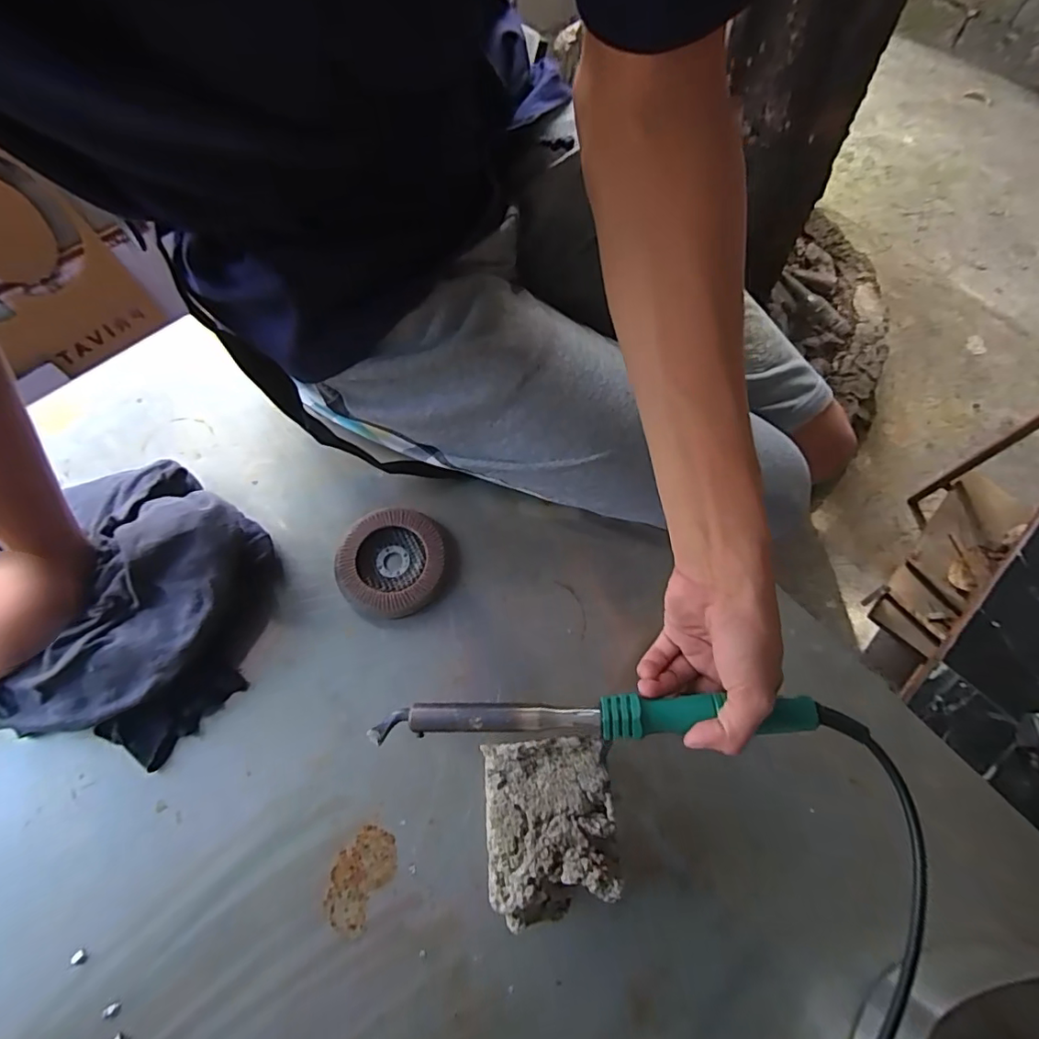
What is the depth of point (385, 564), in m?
0.440
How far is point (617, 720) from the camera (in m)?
0.325
